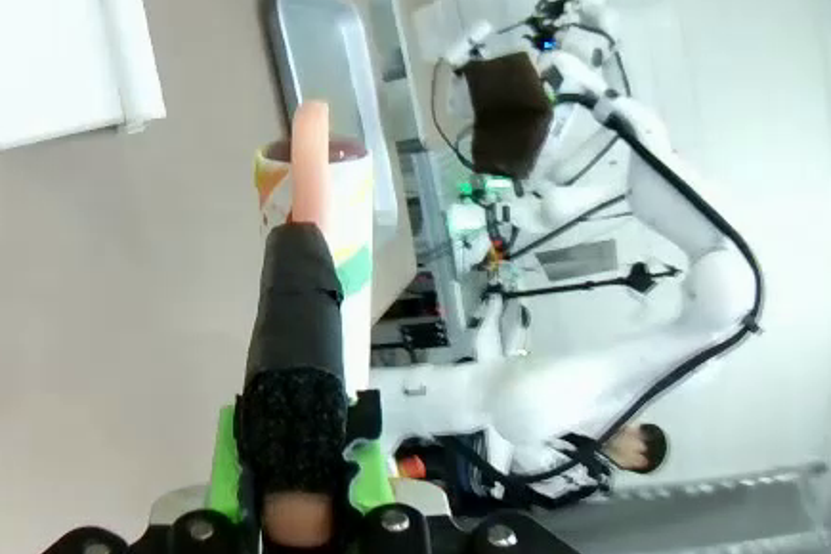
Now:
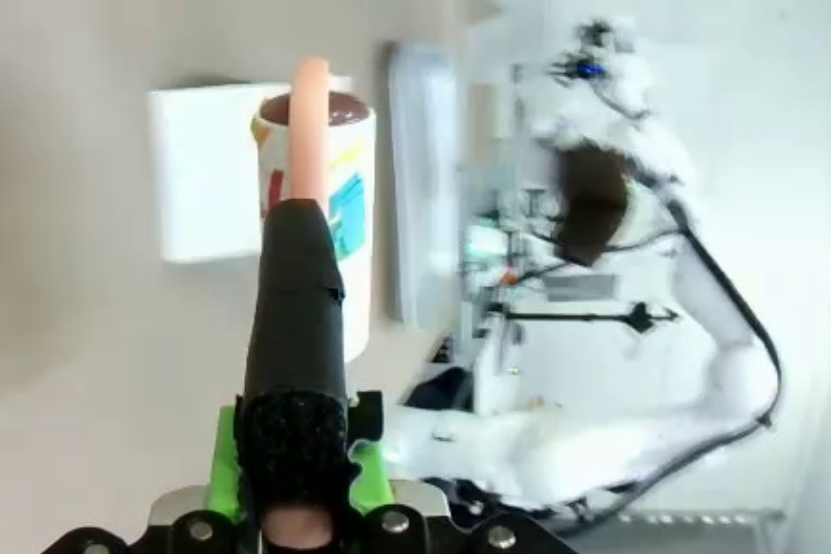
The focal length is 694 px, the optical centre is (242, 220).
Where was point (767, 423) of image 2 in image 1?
[754, 328]
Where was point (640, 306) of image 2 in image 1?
[638, 266]
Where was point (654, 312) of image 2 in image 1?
[653, 269]
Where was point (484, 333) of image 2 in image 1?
[482, 318]
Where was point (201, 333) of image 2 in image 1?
[48, 222]
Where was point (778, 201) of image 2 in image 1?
[770, 147]
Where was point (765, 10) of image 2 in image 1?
out of view
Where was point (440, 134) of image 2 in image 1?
[362, 83]
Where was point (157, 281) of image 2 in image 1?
out of view
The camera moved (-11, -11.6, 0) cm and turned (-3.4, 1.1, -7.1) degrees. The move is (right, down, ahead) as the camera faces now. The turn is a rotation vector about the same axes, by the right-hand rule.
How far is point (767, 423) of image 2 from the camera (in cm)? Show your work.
Match in image 1: (754, 328)
Lens distortion: too large to triangulate
Estimated depth ≈ 80.2 cm
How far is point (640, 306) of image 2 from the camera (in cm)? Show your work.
Match in image 1: (638, 266)
Lens distortion: too large to triangulate
Estimated depth ≈ 236.4 cm
